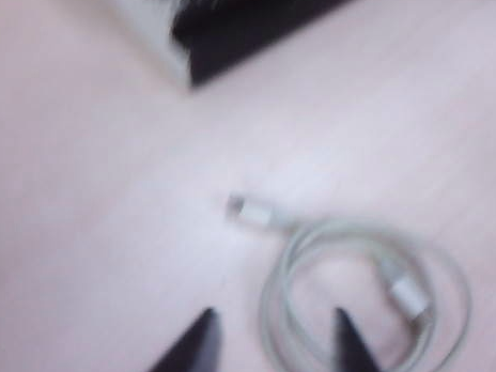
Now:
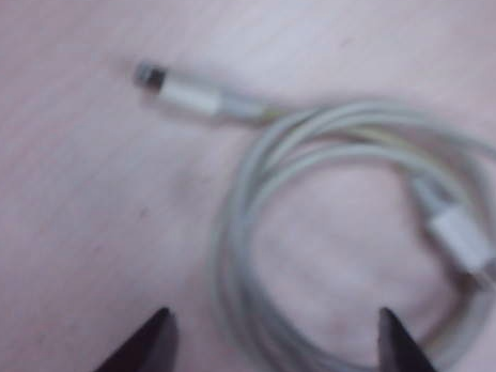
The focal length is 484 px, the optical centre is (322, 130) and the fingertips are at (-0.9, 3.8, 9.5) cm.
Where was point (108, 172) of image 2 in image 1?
[206, 260]
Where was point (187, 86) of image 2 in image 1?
[255, 206]
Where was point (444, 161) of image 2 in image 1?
[399, 252]
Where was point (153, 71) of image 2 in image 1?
[237, 199]
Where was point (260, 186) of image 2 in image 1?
[294, 261]
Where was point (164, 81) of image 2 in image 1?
[243, 205]
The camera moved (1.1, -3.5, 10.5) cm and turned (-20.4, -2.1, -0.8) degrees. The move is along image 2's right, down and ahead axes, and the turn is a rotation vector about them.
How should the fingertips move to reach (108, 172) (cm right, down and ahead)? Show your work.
Same point in image 1: (206, 260)
Lens distortion: small
With the camera's turn undone = (206, 260) rotated by (20.4, 2.1, 0.8) degrees = (227, 83)
Disparity in x = 227 − 108 = 119 px
Pixels from centre = 227 − 322 = -95 px
Depth = (focal length × move right − pixels from centre × move ahead) ÷ disparity = (484 × 1.1 − (-95) × 10.5) ÷ 119 = (532.4 − (-997.5)) ÷ 119 = 1529.9 ÷ 119 = 12.9 cm
Right of the camera = (x − centre x) × depth ÷ focal length = (108 − 322) × 12.9 ÷ 484 = -5.7 cm
Down from the camera = (y − centre y) × depth ÷ focal length = (172 − 130) × 12.9 ÷ 484 = 1.1 cm
Offset = (right, down, depth) − fingertips = (-5.7, 1.1, 12.9) − (-0.9, 3.8, 9.5) = (-4.8, -2.7, 3.4) cm
If I closed now, would that point be between the fingertips? no
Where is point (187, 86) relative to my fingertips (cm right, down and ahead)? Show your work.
Same point in image 1: (255, 206)
Lens distortion: small
With the camera's turn undone = (255, 206) rotated by (20.4, 2.1, 0.8) degrees = (273, 31)
Disparity in x = 273 − 187 = 86 px
Pixels from centre = 273 − 322 = -49 px
Depth = (focal length × move right − pixels from centre × move ahead) ÷ disparity = (484 × 1.1 − (-49) × 10.5) ÷ 86 = (532.4 − (-514.5)) ÷ 86 = 1046.9 ÷ 86 = 12.2 cm
Right of the camera = (x − centre x) × depth ÷ focal length = (187 − 322) × 12.2 ÷ 484 = -3.4 cm
Down from the camera = (y − centre y) × depth ÷ focal length = (86 − 130) × 12.2 ÷ 484 = -1.1 cm
Offset = (right, down, depth) − fingertips = (-3.4, -1.1, 12.2) − (-0.9, 3.8, 9.5) = (-2.5, -4.9, 2.7) cm
If I closed now, would that point be between the fingertips? no
